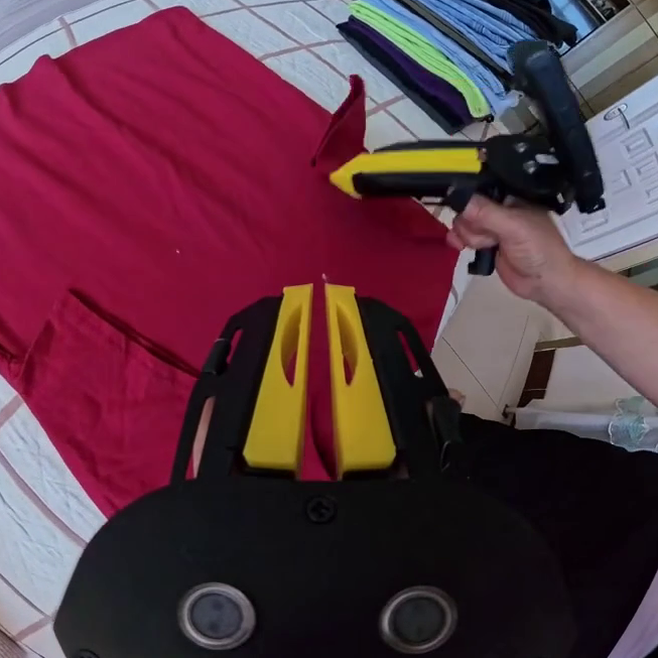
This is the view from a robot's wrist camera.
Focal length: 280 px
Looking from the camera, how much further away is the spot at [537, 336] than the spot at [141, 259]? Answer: 138.8 centimeters
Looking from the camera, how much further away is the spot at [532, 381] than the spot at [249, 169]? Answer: 117.6 centimeters
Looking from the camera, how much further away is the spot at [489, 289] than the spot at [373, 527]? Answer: 138.2 centimeters
